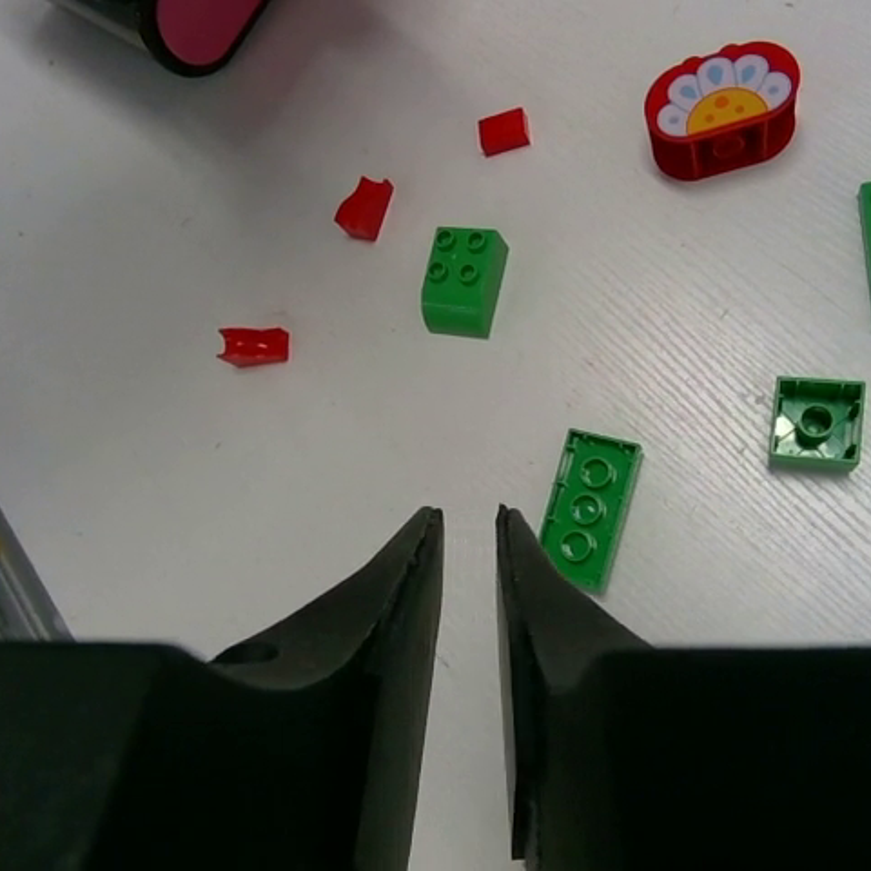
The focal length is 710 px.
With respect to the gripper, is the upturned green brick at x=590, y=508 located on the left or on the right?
right
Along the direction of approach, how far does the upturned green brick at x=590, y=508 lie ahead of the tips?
around 9 centimeters
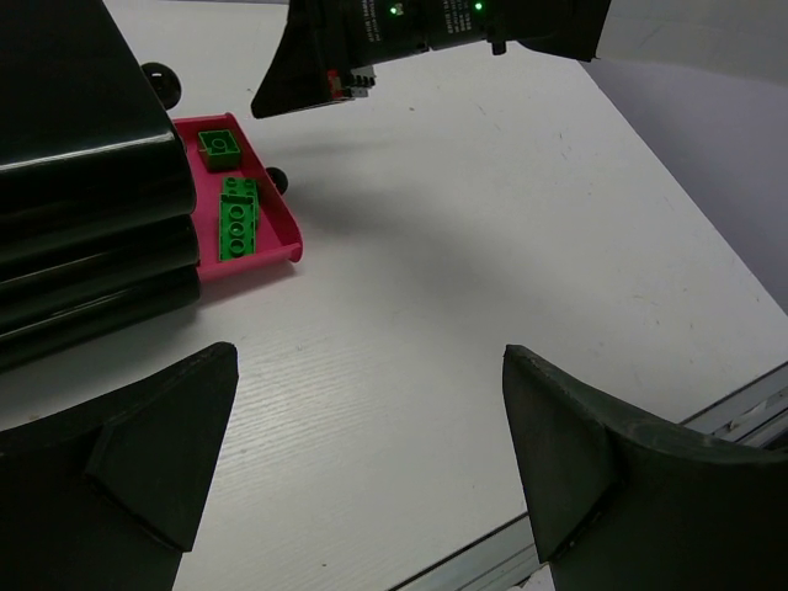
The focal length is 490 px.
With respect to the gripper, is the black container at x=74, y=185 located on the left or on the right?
left
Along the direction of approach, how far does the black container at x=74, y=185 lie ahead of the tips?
around 12 centimeters
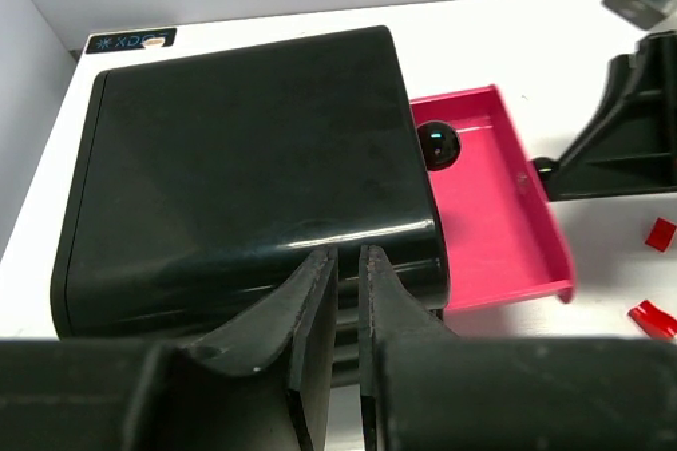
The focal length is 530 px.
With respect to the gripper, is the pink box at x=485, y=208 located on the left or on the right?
right
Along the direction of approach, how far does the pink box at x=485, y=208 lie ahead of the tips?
around 16 centimeters
